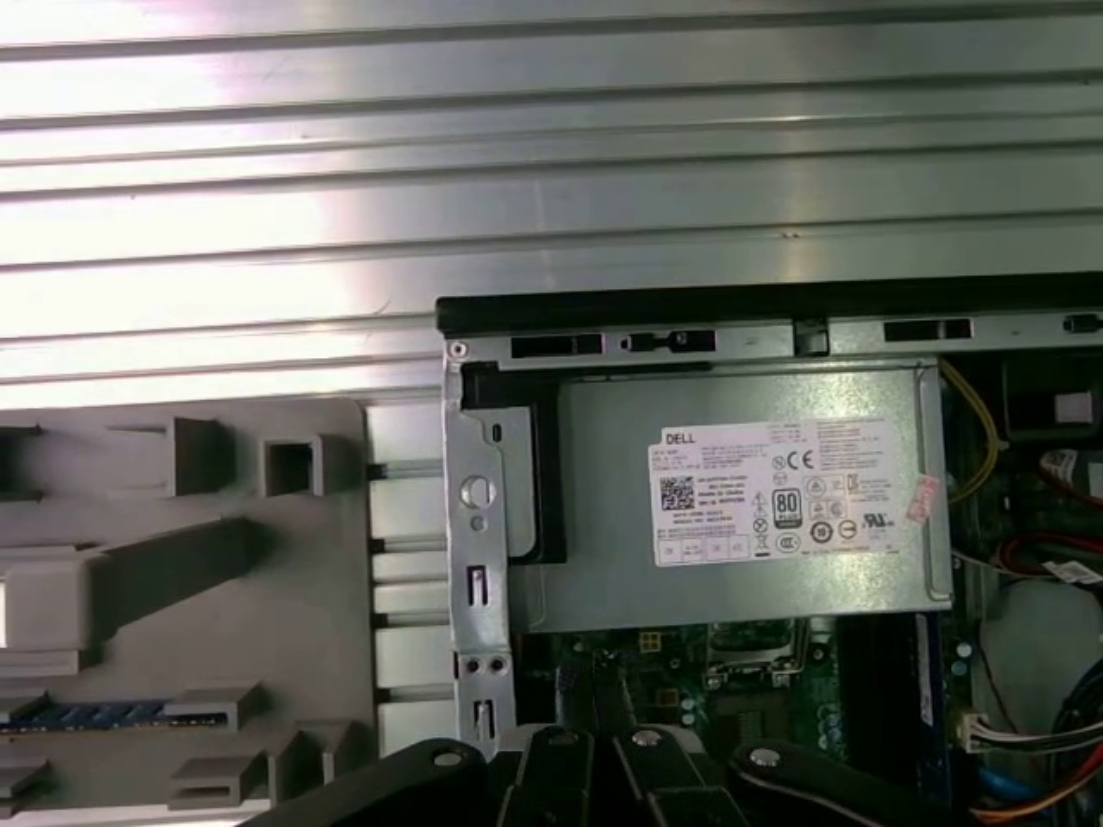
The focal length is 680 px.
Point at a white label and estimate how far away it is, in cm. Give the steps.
Location: (764, 490)
Edges: (652, 498), (897, 483)
Size in the image = √((897 - 652)² + (498 - 483)²) = 245 px
True size ≈ 7.7 cm
Depth = focal length · true size / size in the image = 680 · 7.7 / 245 = 21.4 cm
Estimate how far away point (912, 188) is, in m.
0.378
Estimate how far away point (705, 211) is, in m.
0.376
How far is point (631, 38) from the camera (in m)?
0.378
